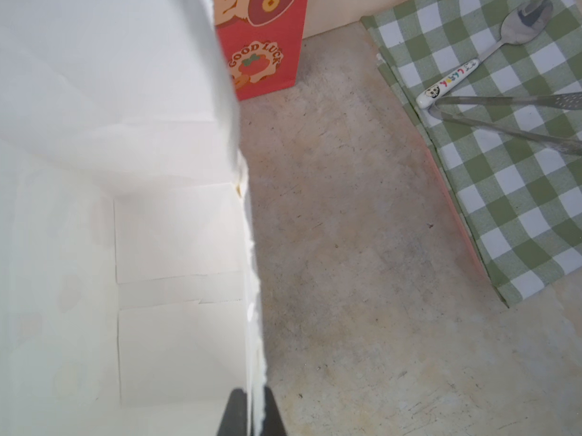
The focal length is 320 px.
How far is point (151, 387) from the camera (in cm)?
27.9
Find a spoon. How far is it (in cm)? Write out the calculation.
Location: (525, 23)
Endpoints: (417, 103), (551, 3)
Apparent size = sqrt((551 - 417)**2 + (103 - 3)**2) = 167 px
Real size ~ 18.2 cm
Distance = focal length * real size / apparent size = 320 * 18.2 / 167 = 34.9 cm
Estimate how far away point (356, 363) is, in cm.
31.6
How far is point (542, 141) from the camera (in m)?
0.330
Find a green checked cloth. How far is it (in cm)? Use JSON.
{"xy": [550, 208], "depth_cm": 32.2}
